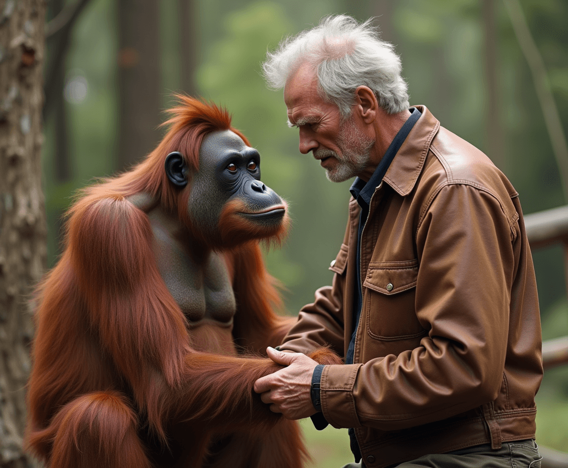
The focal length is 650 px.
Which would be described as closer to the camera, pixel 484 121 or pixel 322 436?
pixel 322 436

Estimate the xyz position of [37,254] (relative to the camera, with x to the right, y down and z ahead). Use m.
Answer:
(-1.56, 0.13, 4.12)

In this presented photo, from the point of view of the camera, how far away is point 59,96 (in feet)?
31.1

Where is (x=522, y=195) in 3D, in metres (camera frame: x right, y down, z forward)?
(4.50, -0.72, 12.23)

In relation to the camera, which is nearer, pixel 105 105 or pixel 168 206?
pixel 168 206

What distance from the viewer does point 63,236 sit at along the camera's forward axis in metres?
3.39

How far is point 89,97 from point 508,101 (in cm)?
977

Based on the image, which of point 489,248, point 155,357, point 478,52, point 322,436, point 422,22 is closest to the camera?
point 489,248

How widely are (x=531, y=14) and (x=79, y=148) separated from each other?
10.1 meters

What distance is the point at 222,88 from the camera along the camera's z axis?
11.2m

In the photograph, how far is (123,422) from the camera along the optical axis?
8.37 feet

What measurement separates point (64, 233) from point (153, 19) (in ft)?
17.5

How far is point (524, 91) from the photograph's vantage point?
12914 millimetres

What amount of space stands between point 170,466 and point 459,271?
167 centimetres

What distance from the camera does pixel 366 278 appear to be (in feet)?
7.88

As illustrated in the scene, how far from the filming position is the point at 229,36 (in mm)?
15211

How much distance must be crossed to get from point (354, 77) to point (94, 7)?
54.0 feet

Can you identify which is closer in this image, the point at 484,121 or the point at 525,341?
the point at 525,341

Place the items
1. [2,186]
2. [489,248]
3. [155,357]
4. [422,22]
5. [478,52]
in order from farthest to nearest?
[478,52] → [422,22] → [2,186] → [155,357] → [489,248]

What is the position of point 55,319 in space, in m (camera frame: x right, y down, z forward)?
(-1.03, 0.39, 2.92)

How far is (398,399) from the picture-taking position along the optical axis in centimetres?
210

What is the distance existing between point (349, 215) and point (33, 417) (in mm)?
1742

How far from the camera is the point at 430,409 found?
209cm
